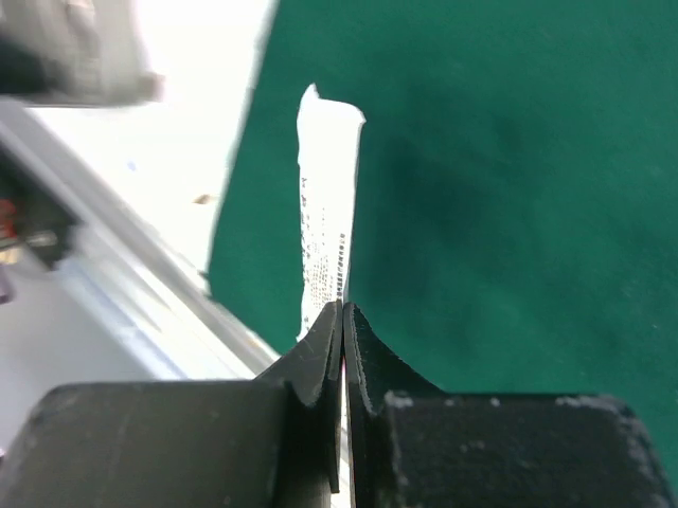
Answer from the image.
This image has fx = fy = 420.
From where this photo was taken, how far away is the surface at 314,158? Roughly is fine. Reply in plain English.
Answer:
About 14 cm from the camera.
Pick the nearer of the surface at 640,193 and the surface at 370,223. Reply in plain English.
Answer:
The surface at 640,193 is closest.
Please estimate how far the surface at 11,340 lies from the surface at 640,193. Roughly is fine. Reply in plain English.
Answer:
That's roughly 59 cm.
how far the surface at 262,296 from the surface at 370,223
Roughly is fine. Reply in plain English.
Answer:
roughly 10 cm
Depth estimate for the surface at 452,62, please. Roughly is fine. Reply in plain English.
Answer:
18 cm or so.
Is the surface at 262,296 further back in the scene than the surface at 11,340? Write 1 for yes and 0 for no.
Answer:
0
